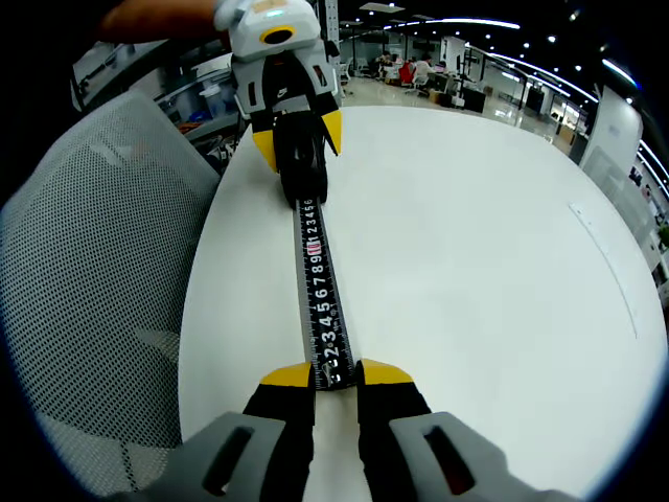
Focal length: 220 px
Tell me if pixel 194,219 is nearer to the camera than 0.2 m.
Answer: no
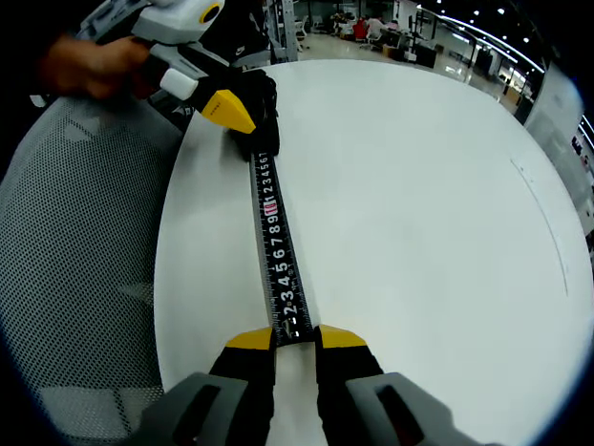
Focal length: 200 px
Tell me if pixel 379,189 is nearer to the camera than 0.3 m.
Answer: yes
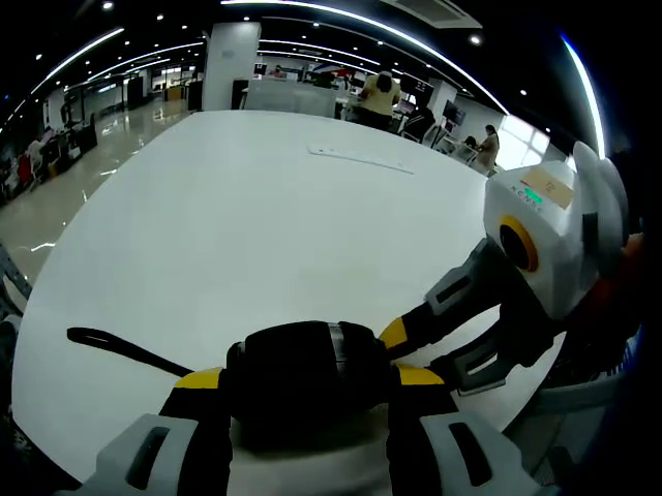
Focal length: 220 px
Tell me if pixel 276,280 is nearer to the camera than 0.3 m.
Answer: yes
